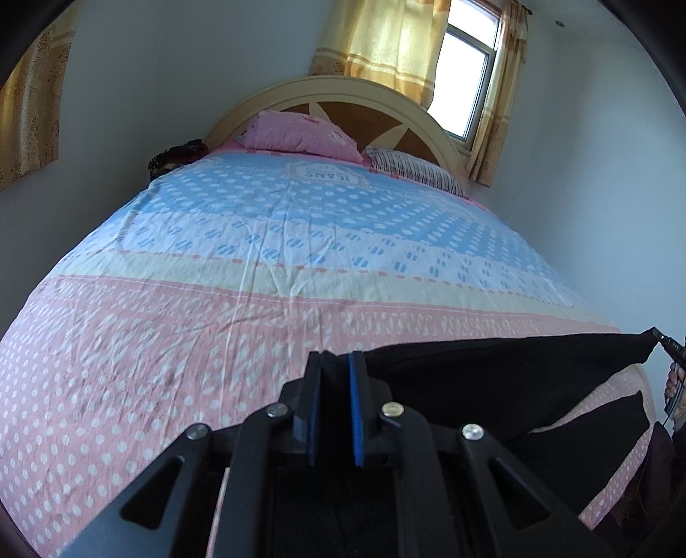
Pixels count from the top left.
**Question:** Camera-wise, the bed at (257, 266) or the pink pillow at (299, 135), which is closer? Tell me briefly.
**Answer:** That's the bed.

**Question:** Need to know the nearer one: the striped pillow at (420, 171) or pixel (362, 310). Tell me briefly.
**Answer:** It looks like pixel (362, 310) is nearer.

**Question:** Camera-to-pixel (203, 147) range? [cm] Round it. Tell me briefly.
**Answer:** Maybe 132 centimeters.

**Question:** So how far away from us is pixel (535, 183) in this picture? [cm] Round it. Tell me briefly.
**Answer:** Around 166 centimeters.

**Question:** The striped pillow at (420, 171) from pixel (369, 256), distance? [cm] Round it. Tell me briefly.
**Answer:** My estimate is 123 centimeters.

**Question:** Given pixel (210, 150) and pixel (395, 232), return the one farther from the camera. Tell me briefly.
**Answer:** Pixel (210, 150) is farther.

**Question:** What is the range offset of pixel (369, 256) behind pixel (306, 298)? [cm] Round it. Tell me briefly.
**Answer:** That's about 12 centimeters.

